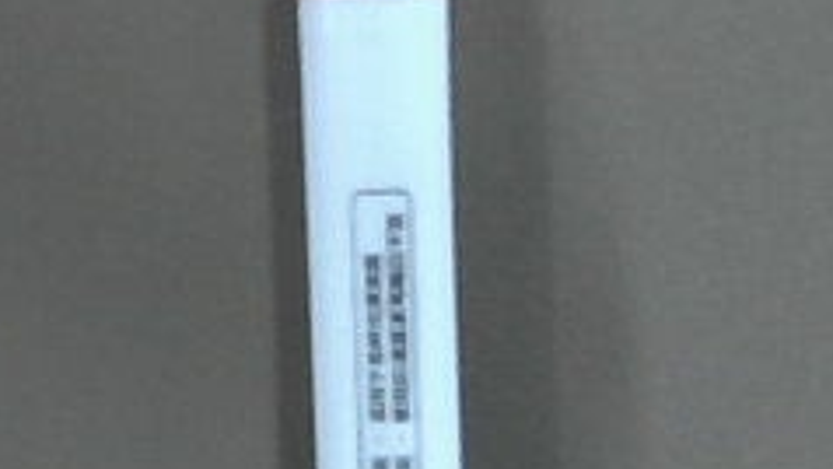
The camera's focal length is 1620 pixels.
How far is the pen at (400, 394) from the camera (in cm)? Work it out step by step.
True size ≈ 1.5 cm
Edges: (317, 397), (457, 392)
Size in the image = √((457 - 317)² + (397 - 392)²) = 140 px
Depth = focal length · true size / size in the image = 1620 · 1.5 / 140 = 17.4 cm
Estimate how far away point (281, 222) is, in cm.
18.2
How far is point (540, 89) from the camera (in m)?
0.183
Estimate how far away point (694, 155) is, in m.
0.183
